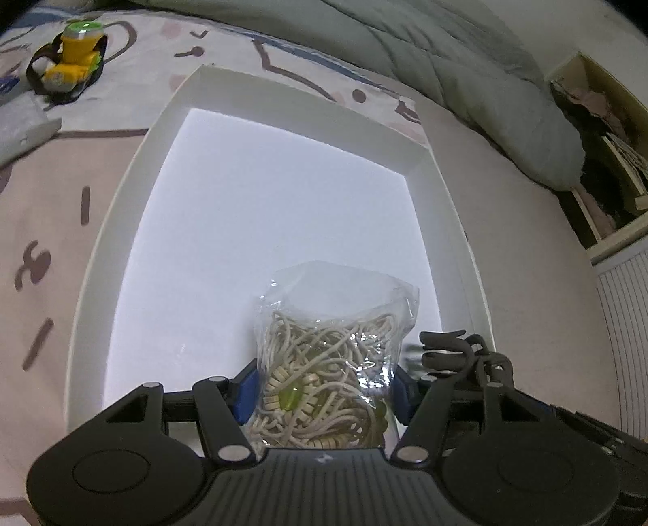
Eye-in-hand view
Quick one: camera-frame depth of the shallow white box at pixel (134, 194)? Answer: About 15.3 cm from the camera.
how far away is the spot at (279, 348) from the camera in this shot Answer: It's roughly 13.6 cm from the lens.
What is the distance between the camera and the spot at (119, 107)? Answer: Depth: 20.2 cm.
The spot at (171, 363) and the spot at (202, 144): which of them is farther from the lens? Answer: The spot at (202, 144) is deeper.
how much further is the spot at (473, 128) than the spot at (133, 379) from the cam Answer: I'd say 52.7 cm.
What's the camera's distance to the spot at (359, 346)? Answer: The camera is 13.6 cm from the spot at (359, 346).
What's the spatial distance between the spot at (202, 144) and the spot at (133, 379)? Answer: About 19.9 cm apart.
